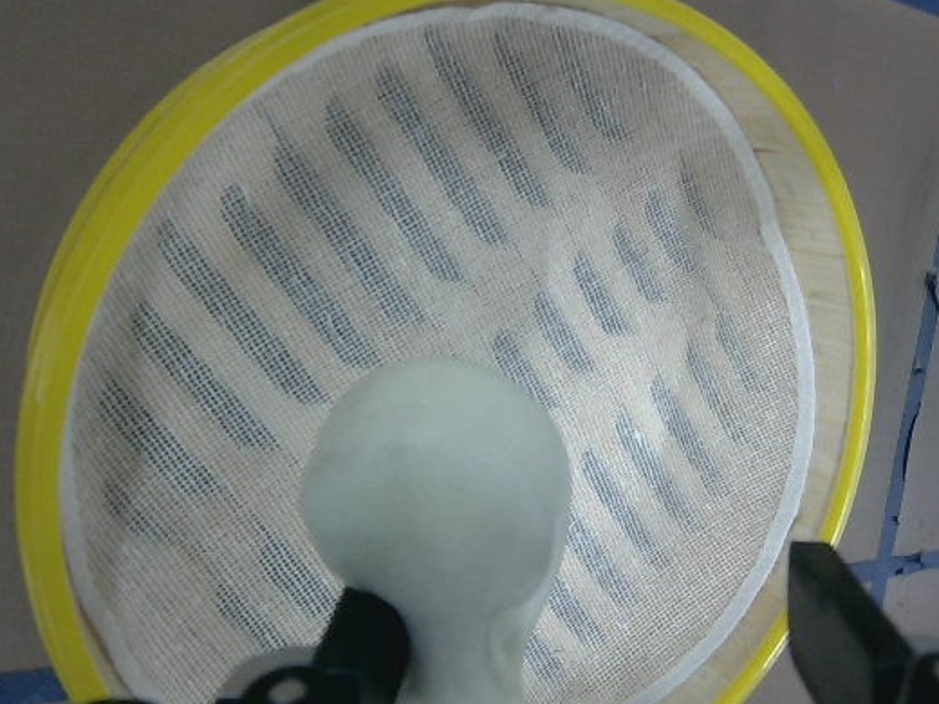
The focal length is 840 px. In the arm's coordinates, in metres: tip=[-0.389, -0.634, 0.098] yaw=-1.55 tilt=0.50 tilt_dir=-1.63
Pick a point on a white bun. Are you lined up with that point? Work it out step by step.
White bun: at (443, 526)
Where the gripper would land: (535, 539)
Gap right in the image ≈ -0.021 m
Gap up in the image ≈ 0.008 m
Image right, in the arm's axes = (cos(yaw), sin(yaw)) = (cos(-1.55), sin(-1.55)) = (0.021, -1.000)
Image up, in the arm's axes = (-sin(yaw), cos(yaw)) = (1.000, 0.021)
Move = gap right · image right + gap up · image up = -0.021 · (0.021, -1.000) + 0.008 · (1.000, 0.021) = (0.008, 0.021) m
Target = tip + move = (-0.389, -0.634) + (0.008, 0.021) = (-0.381, -0.613) m
Distance to move = √(0.008² + 0.021²) = 0.022 m
Lined up (within 0.02 m)? 0.022 ≥ 0.02, so no
